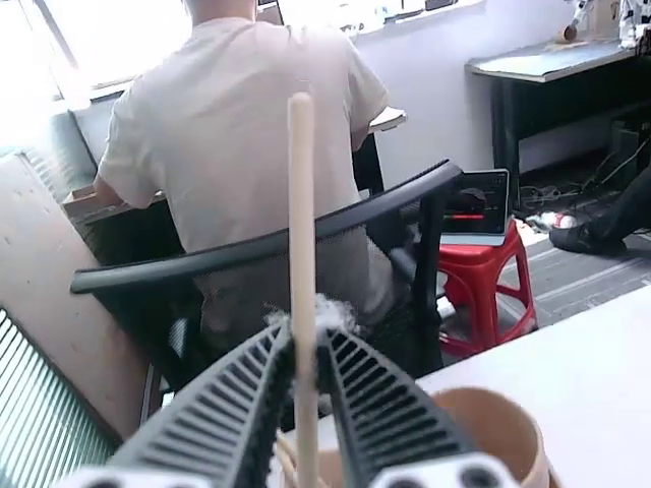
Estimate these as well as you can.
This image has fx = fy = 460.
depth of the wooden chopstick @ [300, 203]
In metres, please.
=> 0.13
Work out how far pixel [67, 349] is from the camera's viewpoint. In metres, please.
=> 1.04
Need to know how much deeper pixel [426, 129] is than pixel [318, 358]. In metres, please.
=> 2.06
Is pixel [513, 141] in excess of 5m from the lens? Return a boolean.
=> False
